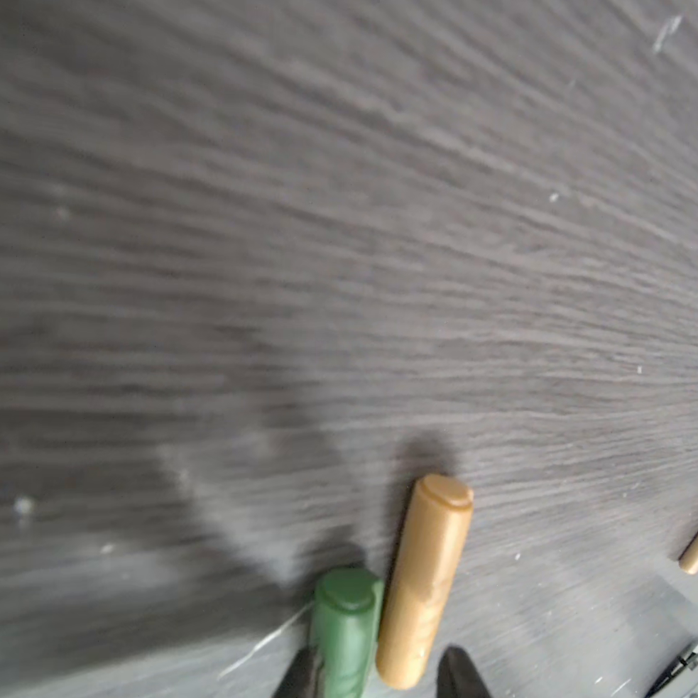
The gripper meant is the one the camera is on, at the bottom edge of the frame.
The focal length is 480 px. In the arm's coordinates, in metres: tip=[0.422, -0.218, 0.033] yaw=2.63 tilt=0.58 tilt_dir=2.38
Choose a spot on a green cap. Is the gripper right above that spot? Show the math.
Green cap: pixel (347, 648)
Going straight down, the gripper lands at: (354, 651)
Error right in the image ~ -0.002 m
Error up in the image ~ 0.001 m
Image right, in the arm's axes = (cos(yaw), sin(yaw)) = (cos(2.63), sin(2.63)) = (-0.872, 0.490)
Image up, in the arm's axes = (-sin(yaw), cos(yaw)) = (-0.490, -0.872)
Move = error right * image right + error up * image up = -0.002 * (-0.872, 0.490) + 0.001 * (-0.490, -0.872) = (0.001, -0.002) m
Goal = tip + move = (0.422, -0.218) + (0.001, -0.002) = (0.423, -0.220) m
Length of the move = sqrt(0.001**2 + (-0.002)**2) = 0.002 m
Lined up (within 0.02 m)? 0.002 < 0.02, so yes
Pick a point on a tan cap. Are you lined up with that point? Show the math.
Tan cap: pixel (425, 581)
Going straight down, the gripper lands at: (354, 651)
Error right in the image ~ 0.017 m
Error up in the image ~ 0.009 m
Image right, in the arm's axes = (cos(yaw), sin(yaw)) = (cos(2.63), sin(2.63)) = (-0.872, 0.490)
Image up, in the arm's axes = (-sin(yaw), cos(yaw)) = (-0.490, -0.872)
Move = error right * image right + error up * image up = 0.017 * (-0.872, 0.490) + 0.009 * (-0.490, -0.872) = (-0.019, 0.000) m
Goal = tip + move = (0.422, -0.218) + (-0.019, 0.000) = (0.403, -0.218) m
Length of the move = sqrt((-0.019)**2 + 0.000**2) = 0.019 m
Lined up (within 0.02 m)? 0.019 < 0.02, so yes
